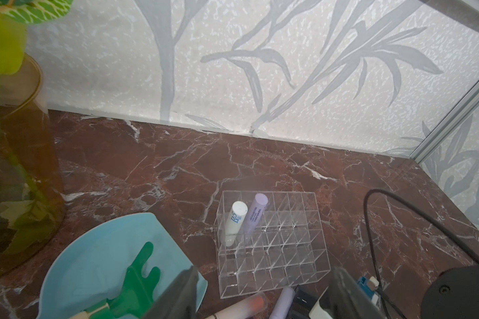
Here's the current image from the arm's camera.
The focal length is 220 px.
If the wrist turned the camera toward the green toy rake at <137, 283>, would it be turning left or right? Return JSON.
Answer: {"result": "left"}
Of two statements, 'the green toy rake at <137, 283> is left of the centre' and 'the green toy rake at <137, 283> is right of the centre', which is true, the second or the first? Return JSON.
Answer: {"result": "the first"}
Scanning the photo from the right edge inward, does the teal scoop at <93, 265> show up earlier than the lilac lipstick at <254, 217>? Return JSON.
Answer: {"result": "no"}
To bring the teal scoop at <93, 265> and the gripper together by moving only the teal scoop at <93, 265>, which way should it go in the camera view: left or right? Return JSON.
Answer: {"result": "right"}
